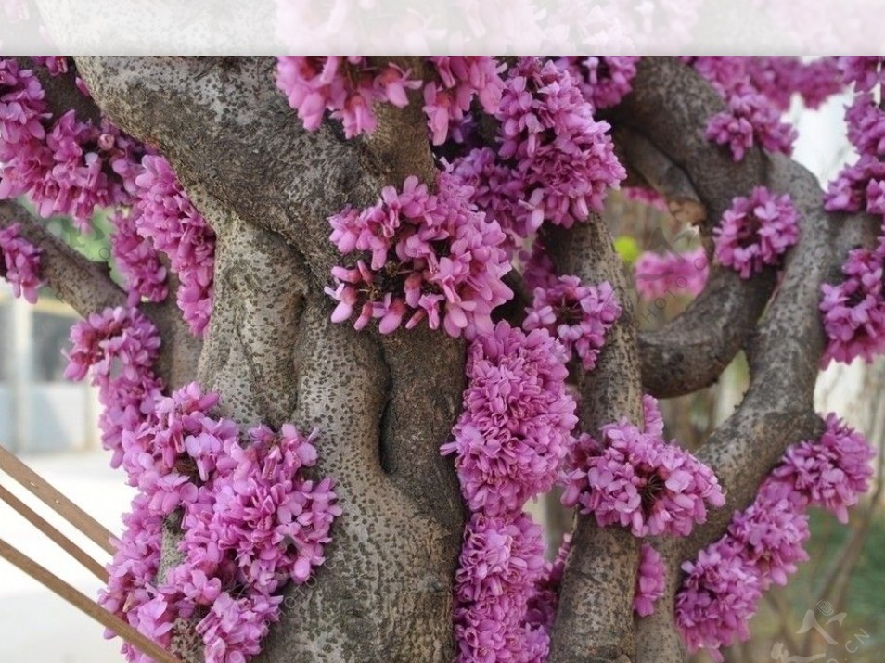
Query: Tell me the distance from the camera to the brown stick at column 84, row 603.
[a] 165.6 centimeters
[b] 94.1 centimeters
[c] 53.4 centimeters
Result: c
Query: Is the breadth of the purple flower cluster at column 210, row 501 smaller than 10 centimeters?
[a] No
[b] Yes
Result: b
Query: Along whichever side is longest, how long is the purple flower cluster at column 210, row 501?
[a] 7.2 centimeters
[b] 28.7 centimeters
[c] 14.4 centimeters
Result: c
